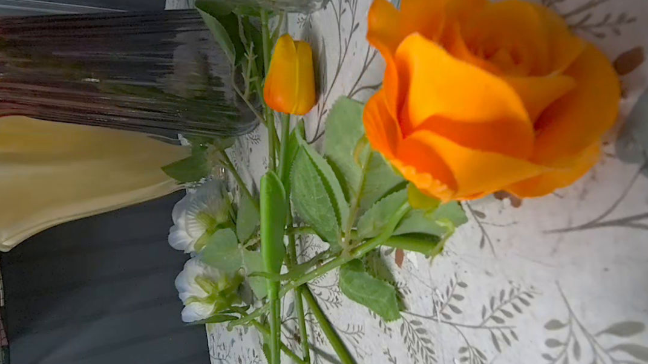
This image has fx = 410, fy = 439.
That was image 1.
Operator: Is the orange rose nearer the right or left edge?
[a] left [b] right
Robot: [b] right
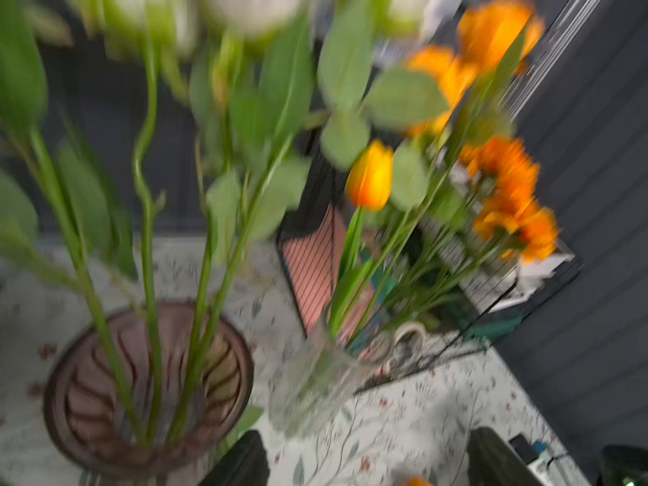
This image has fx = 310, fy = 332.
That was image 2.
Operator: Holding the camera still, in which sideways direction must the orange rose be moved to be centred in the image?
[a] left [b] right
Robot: [a] left
